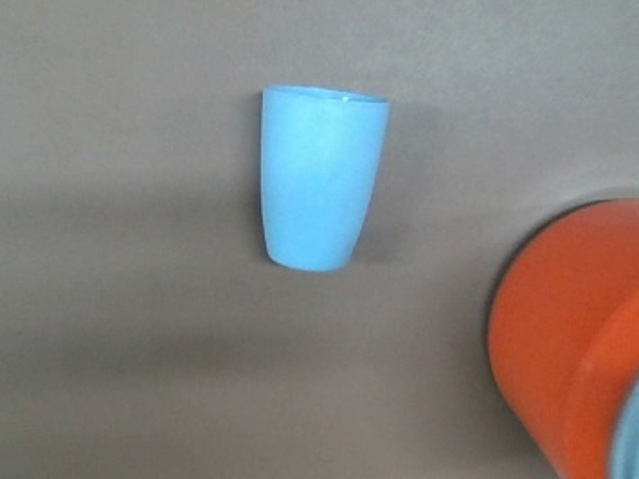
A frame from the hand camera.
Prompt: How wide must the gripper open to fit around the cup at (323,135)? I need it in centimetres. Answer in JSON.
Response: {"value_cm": 6.7}

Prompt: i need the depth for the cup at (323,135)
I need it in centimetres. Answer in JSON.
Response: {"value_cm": 39.1}

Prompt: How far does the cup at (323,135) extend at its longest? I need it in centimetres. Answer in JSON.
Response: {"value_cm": 10.9}

